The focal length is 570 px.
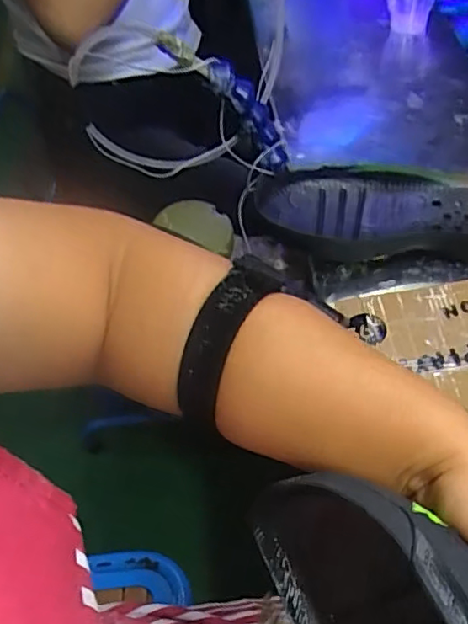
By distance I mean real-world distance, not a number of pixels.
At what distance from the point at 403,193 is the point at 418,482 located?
0.347 metres

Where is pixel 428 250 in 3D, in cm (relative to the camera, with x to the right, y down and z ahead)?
(16.9, -4.9, 49.3)

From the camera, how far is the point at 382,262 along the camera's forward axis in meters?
0.502

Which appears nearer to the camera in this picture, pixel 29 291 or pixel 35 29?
pixel 29 291

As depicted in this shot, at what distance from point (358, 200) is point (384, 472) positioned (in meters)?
0.353

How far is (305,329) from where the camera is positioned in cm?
26.2

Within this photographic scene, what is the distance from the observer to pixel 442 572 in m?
0.182

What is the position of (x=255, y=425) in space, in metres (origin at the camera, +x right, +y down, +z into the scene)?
(0.011, 0.054, 0.260)

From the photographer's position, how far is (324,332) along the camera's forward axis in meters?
0.262

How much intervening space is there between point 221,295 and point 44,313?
75 millimetres

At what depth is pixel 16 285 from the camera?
0.789ft

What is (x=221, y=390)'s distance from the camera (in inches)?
10.31

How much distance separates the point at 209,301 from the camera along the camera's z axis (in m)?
0.267

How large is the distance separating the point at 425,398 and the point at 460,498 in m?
0.047

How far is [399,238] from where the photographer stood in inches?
19.33

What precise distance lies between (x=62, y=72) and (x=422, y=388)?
0.734 meters

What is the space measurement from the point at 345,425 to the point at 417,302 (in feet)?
0.808

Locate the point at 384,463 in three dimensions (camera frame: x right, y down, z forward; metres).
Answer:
(0.066, 0.066, 0.234)

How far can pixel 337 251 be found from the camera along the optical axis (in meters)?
0.500
